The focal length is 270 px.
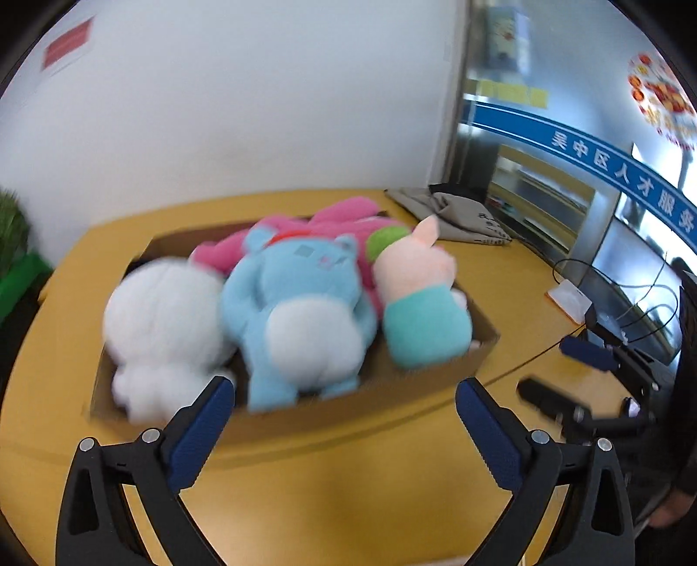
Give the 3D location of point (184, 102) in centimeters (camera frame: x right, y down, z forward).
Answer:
(-46.3, -57.1, 51.0)

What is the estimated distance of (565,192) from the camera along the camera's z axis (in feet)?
1.83

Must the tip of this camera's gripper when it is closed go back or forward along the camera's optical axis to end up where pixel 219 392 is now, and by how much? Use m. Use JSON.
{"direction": "back", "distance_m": 0.039}

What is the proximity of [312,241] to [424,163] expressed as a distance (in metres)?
0.88

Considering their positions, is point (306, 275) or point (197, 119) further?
point (197, 119)

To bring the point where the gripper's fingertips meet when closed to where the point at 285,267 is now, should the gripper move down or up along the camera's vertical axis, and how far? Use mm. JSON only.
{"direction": "up", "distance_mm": 66}

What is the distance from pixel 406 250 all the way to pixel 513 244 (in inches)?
25.16

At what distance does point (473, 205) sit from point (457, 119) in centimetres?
39.3

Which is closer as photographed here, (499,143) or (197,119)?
(197,119)

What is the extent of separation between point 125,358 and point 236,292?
137 mm

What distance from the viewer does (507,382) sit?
32.4 cm

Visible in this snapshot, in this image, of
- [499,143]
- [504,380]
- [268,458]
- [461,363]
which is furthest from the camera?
[499,143]

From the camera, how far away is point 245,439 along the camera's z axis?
0.23m

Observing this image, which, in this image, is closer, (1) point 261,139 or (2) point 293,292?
(2) point 293,292

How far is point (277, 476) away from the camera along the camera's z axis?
8.47 inches

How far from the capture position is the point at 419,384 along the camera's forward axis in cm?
26.4

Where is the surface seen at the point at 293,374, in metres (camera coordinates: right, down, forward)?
(-0.046, 0.067, 0.232)

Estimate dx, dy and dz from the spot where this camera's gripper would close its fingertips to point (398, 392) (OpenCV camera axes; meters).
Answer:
(0.054, 0.058, 0.128)

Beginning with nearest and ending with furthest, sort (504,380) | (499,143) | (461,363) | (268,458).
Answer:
(268,458) < (461,363) < (504,380) < (499,143)

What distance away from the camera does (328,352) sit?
24.1cm

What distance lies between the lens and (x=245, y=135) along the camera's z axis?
658 millimetres

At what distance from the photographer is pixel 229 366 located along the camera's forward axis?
299mm

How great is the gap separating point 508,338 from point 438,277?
219 mm

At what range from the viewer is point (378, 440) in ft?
0.84

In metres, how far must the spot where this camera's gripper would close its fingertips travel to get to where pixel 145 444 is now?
0.10

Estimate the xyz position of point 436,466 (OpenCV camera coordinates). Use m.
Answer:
(0.096, 0.176, 0.235)

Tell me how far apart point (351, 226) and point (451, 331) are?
0.21 metres
